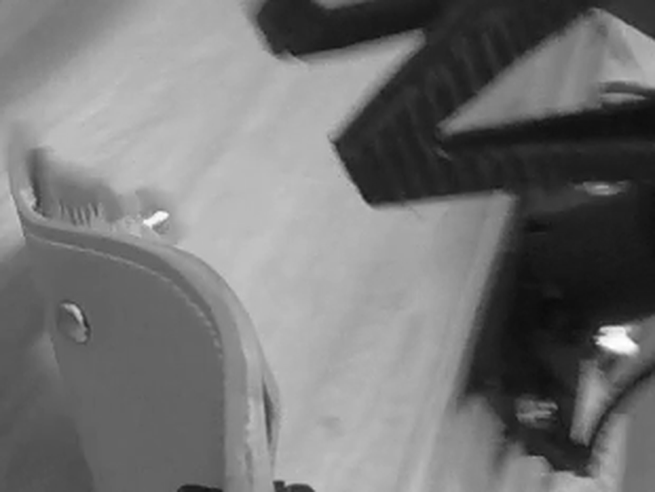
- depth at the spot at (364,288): 32.7 cm
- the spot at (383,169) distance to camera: 13.5 cm
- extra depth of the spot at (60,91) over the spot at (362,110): 11.0 cm
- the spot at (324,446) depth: 28.2 cm
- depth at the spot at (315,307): 30.2 cm
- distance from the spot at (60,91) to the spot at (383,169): 14.5 cm
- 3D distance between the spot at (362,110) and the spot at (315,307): 17.4 cm
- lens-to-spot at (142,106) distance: 26.8 cm
